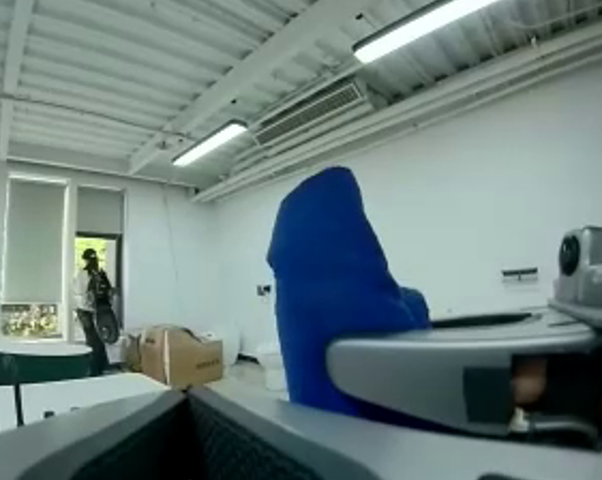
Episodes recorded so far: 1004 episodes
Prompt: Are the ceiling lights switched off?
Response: No, they're on.

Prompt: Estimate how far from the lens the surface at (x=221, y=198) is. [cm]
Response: 508

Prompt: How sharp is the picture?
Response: It's rather soft and a bit blurry, especially in the background.

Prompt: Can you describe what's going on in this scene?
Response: This is a white-walled room with a ribbed ceiling, long ceiling lights and a vent up high. A tall blue shape stands in the middle beside some grey equipment, with a cardboard box on the floor behind. At the far left, a person in dark headwear stands near a bright doorway.

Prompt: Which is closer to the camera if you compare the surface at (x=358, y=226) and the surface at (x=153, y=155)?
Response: surface at (x=358, y=226)

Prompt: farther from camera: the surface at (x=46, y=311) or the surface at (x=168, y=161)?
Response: surface at (x=168, y=161)

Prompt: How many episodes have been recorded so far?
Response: So far, 1004 episodes have been recorded.

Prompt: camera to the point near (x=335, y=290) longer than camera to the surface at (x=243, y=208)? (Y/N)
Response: N

